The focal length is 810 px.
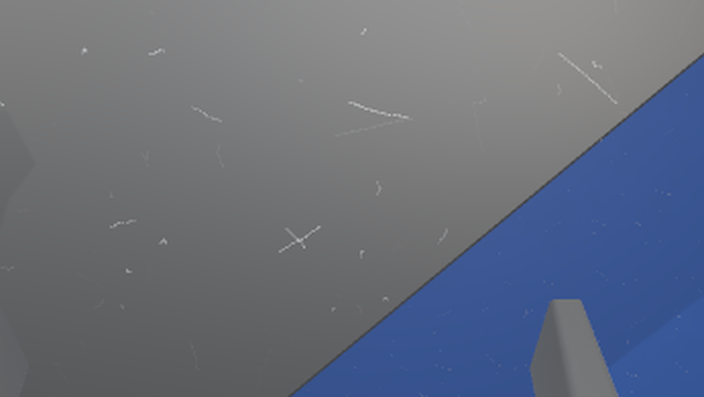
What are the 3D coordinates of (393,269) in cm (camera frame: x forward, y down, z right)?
(38.4, 3.4, 2.0)

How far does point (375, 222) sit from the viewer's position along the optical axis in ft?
1.24

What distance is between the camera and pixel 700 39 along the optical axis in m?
0.35

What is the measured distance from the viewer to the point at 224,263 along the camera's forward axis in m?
0.38

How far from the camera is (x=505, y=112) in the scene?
363mm

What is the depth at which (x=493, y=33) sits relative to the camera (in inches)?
13.90

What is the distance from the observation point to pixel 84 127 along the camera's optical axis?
36.1cm

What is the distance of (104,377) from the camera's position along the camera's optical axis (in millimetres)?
397

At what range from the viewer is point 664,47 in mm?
356

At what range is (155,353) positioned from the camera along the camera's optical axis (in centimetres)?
39.4
